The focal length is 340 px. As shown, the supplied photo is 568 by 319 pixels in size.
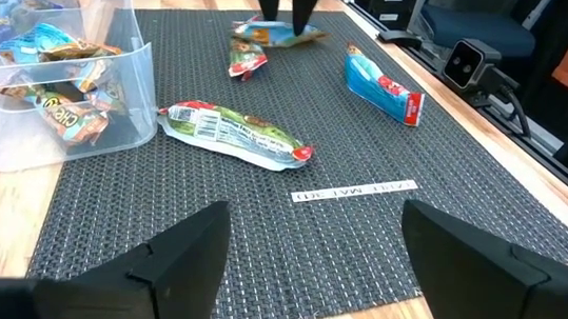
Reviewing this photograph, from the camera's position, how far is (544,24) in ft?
5.595

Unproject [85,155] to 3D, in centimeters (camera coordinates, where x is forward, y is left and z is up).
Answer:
(26.4, 15.3, 0.3)

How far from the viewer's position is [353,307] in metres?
0.196

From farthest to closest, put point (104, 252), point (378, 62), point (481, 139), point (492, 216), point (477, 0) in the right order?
point (477, 0) → point (378, 62) → point (481, 139) → point (492, 216) → point (104, 252)

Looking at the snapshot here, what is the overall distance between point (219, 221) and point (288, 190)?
167 millimetres

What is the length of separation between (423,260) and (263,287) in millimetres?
128

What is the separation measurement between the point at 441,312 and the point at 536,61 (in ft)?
7.243

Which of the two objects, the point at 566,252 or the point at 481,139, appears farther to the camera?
the point at 481,139

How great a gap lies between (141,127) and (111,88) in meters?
0.043

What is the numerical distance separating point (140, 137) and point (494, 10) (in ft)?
7.080

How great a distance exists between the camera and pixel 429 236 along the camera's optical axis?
8.9 centimetres

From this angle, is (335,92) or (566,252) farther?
(335,92)

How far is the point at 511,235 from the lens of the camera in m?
0.247

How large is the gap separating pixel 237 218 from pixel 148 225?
0.059 m

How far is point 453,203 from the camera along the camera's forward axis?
266 millimetres

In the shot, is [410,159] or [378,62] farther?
[378,62]

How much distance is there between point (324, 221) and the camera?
9.49 inches

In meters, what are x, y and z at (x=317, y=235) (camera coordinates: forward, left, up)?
(0.231, -0.023, -0.051)

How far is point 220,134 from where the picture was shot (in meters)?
0.280

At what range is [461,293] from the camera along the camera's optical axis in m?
0.076

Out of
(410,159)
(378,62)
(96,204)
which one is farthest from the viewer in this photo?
(378,62)

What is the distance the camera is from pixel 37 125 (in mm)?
234

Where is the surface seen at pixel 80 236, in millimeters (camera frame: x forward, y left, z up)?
(214, 128, -48)
